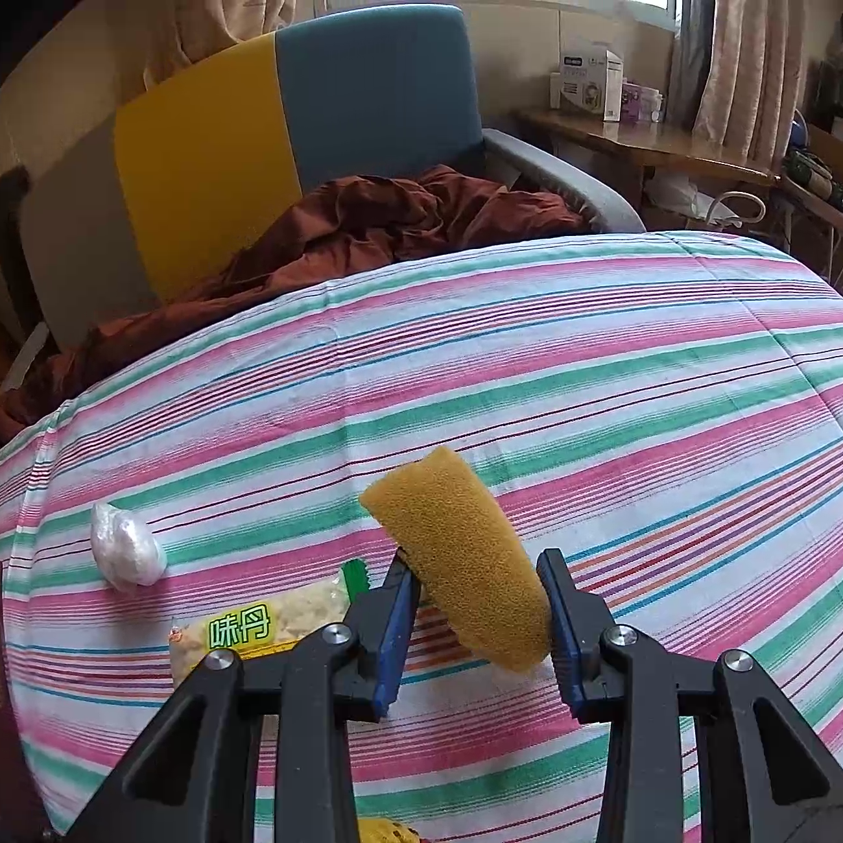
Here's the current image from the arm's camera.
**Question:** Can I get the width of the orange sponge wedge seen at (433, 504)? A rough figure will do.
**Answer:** I'd put it at 3cm.

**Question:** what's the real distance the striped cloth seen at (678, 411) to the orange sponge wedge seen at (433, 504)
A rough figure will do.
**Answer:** Estimated: 17cm.

